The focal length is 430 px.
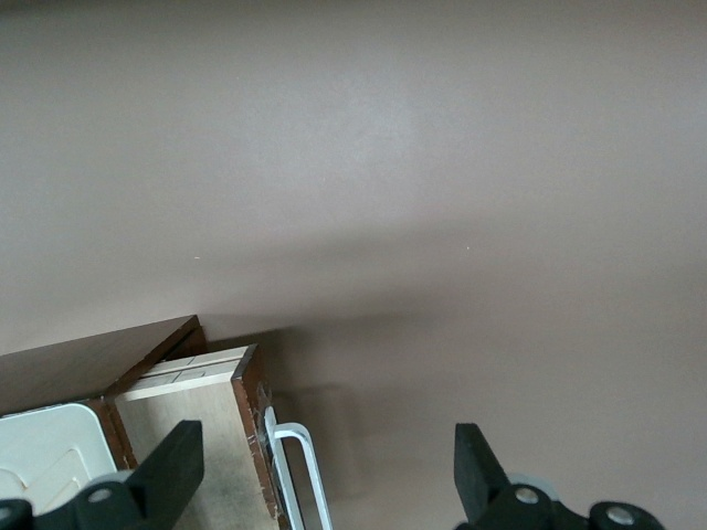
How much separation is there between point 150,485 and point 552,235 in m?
0.510

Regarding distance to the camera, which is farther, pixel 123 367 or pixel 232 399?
pixel 123 367

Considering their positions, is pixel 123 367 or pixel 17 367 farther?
pixel 17 367

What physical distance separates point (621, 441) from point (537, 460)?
0.118m

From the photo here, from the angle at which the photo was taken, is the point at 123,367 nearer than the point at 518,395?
Yes

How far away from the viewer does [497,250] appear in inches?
20.56

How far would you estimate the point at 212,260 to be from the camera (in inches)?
20.59

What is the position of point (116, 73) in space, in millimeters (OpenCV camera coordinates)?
(-266, -220, 471)

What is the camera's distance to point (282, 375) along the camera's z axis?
1.842 feet

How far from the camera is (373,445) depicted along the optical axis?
1.928ft

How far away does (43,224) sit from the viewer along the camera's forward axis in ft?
1.677

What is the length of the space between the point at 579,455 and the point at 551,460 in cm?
3.9

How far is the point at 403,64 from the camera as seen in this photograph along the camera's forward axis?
1.546 ft

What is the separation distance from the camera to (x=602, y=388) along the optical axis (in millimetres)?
569

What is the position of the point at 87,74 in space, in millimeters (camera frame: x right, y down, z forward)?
(-298, -219, 471)

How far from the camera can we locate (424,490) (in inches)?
23.86

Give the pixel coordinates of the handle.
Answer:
[301, 476]

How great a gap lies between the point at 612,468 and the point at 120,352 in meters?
0.655
